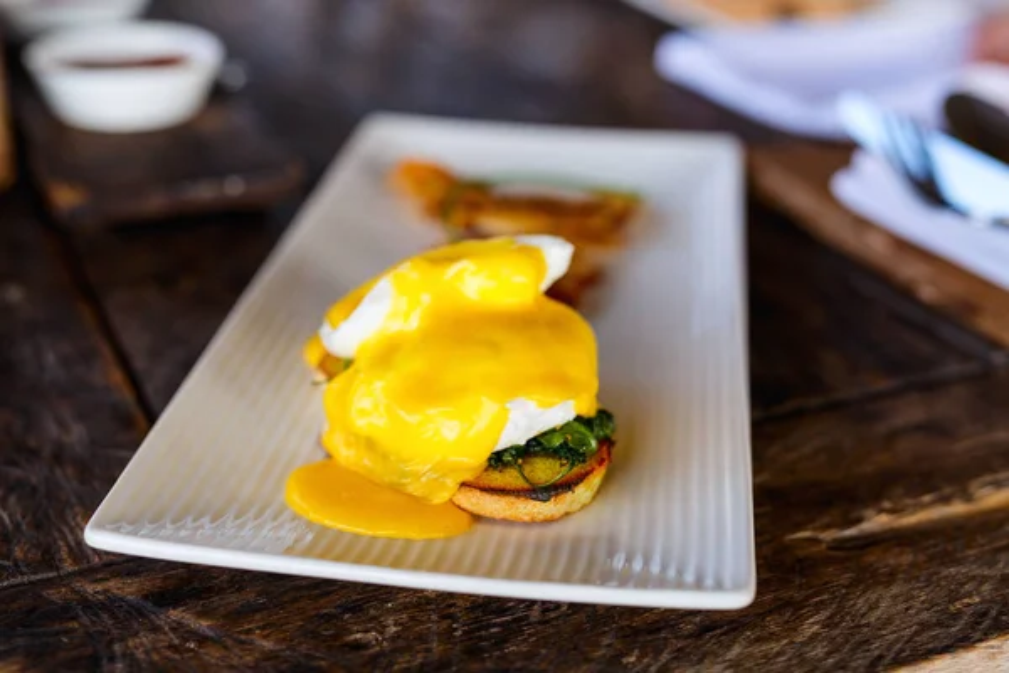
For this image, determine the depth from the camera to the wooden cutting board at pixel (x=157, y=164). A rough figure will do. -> 71 cm, roughly.
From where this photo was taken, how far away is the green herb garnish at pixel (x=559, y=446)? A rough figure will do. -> Roughly 50 cm.
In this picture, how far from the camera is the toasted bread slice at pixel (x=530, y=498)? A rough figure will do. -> About 49 cm from the camera.
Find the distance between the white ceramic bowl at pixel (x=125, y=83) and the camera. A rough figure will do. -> Maybe 72 cm.
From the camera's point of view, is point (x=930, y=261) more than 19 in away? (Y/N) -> Y
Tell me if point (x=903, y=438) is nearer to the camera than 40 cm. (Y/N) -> N
